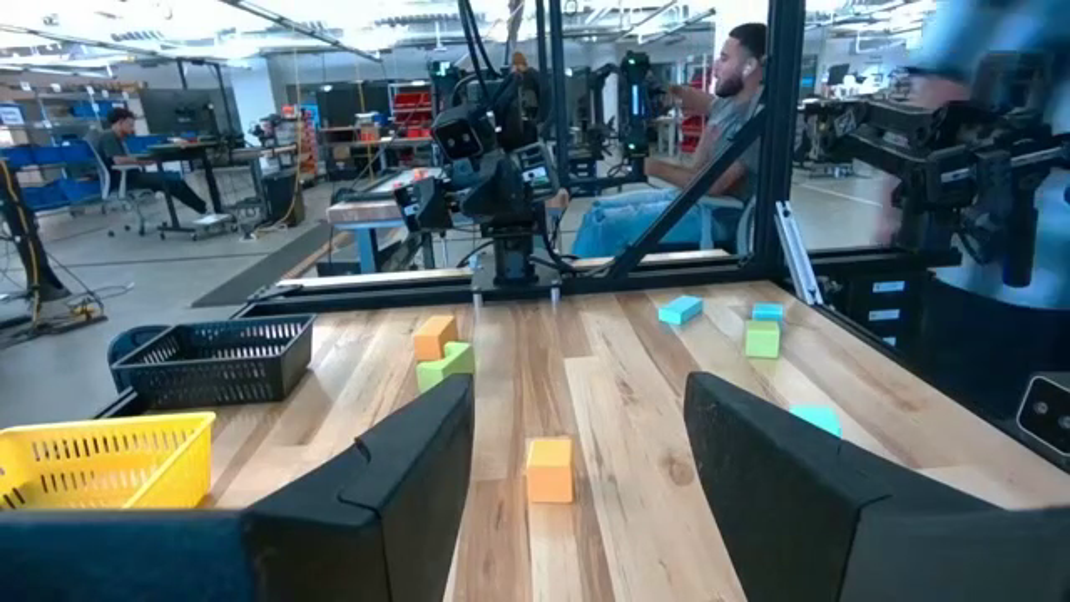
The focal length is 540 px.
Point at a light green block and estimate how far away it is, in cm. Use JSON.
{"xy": [763, 331], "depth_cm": 54.4}
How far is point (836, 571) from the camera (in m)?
0.06
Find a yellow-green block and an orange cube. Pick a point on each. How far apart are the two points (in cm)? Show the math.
Yellow-green block: pixel (458, 362), depth ≈ 52.8 cm
Orange cube: pixel (547, 450), depth ≈ 37.0 cm
Offset across the image ≈ 9.5 cm
Depth offset = 52.8 - 37.0 = 15.8 cm
Total distance = √(offset across the image² + depth offset²) = √(9.5² + 15.8²) = 18.4 cm
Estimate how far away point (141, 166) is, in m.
4.06
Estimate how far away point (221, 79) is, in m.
4.00
